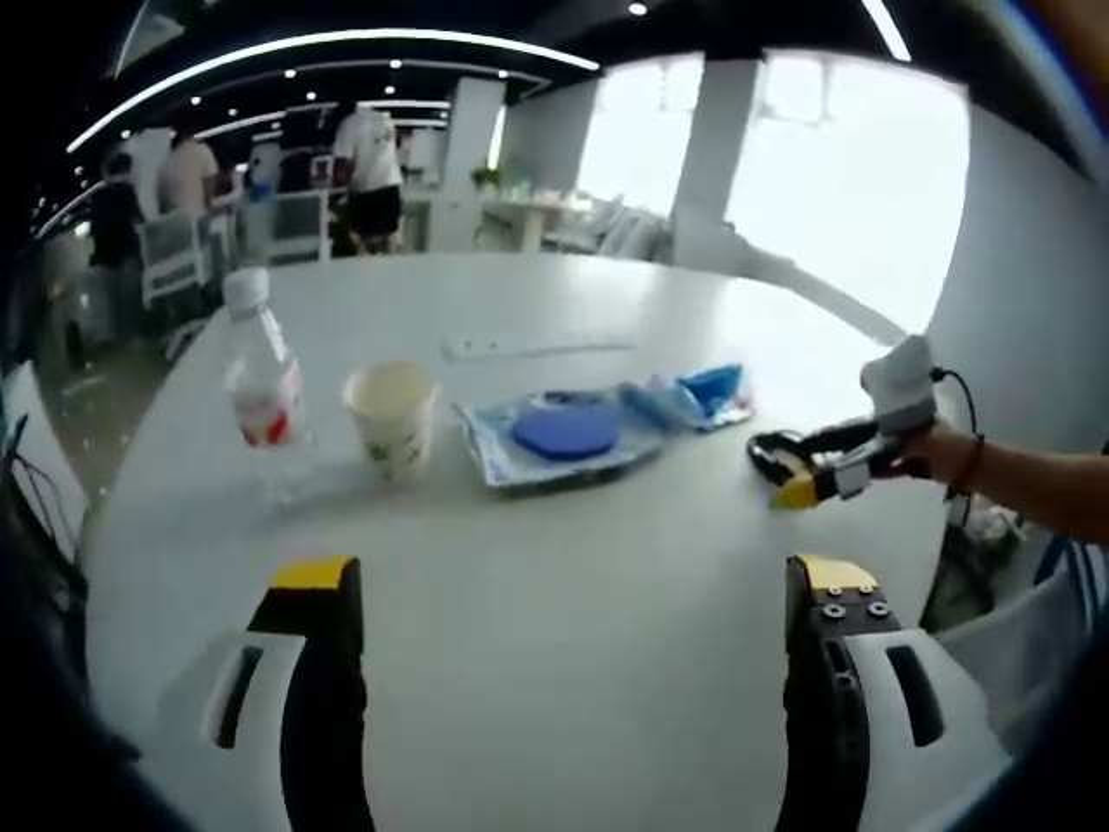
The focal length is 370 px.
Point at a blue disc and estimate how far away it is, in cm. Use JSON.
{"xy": [564, 434], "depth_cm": 34.0}
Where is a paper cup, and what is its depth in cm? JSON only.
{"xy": [387, 397], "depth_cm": 26.2}
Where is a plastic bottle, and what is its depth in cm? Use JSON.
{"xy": [264, 382], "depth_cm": 16.8}
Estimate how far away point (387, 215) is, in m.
2.042
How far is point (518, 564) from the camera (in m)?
0.233
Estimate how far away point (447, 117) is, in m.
4.085
